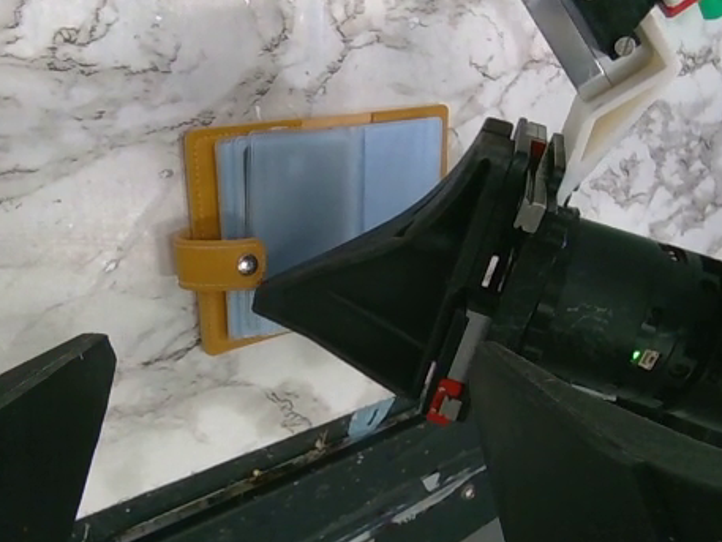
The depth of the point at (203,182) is 26.0 centimetres.
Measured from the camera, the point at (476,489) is 47.4 centimetres away.
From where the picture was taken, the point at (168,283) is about 26.5 centimetres away.
